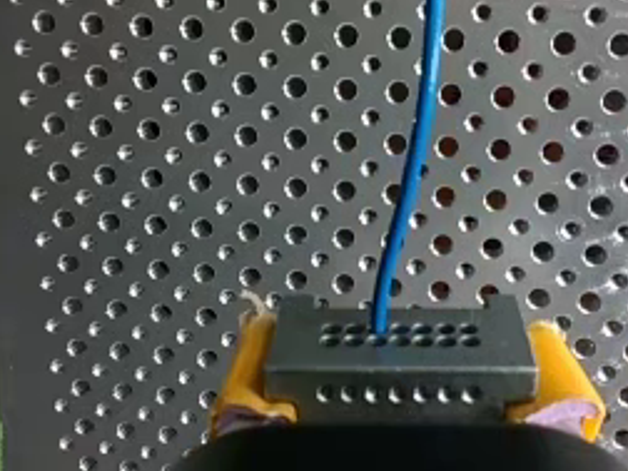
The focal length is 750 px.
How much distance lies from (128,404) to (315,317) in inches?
10.06

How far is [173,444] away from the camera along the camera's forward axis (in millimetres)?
355

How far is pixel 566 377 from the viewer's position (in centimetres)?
11.3

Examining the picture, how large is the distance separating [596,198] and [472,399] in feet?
0.652

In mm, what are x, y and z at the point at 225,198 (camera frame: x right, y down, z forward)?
(-36, -15, 313)

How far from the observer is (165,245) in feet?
1.066

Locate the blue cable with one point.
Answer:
[419, 140]

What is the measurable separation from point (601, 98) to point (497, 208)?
57 millimetres

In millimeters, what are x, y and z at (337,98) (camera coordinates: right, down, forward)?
(9, -53, 290)

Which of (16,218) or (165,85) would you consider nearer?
(165,85)

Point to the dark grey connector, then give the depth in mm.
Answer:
[399,352], 111 mm

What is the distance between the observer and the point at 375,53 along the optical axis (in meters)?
0.282

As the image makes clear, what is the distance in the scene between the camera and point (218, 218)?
1.036ft

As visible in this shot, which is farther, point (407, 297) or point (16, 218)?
point (16, 218)

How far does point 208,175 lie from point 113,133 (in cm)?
4.2

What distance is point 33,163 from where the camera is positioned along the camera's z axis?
327mm

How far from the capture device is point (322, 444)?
81mm

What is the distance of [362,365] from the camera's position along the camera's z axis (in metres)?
0.109

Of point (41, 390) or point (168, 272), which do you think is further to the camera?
point (41, 390)
